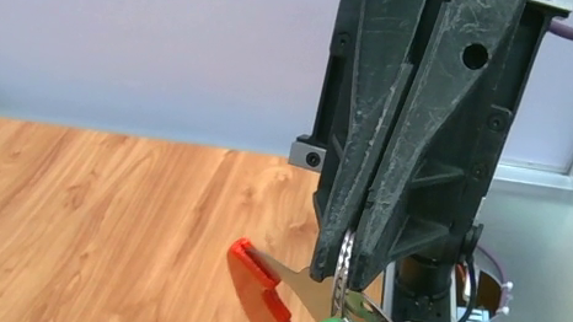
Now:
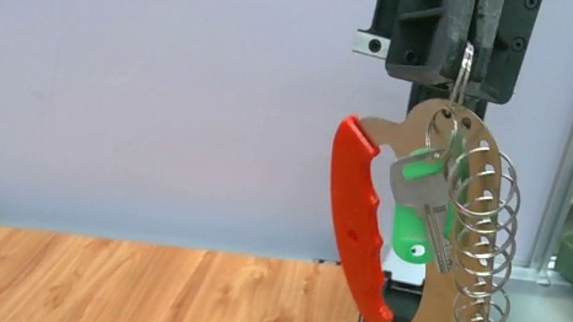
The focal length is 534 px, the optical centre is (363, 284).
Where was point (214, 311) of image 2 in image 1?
[238, 216]
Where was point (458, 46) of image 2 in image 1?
moved
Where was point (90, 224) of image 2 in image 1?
[104, 118]
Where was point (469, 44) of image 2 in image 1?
moved
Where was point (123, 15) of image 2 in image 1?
out of view
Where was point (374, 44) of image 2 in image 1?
moved
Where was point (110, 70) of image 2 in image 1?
out of view
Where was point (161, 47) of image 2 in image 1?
out of view
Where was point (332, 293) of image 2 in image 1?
hidden
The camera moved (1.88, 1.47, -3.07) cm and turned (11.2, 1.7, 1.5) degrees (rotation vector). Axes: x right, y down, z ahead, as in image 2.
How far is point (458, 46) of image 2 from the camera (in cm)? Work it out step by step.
Match in image 1: it moved, so can't triangulate
Estimated depth ≈ 17.2 cm
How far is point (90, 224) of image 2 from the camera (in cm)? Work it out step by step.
Match in image 1: (104, 118)
Lens distortion: small
Corrected for the turn = (104, 118) rotated by (-11.2, -1.7, -1.5) degrees = (92, 232)
Shift in y = 232 − 224 = 8 px, too small to triangulate
Estimated depth ≈ 93.9 cm
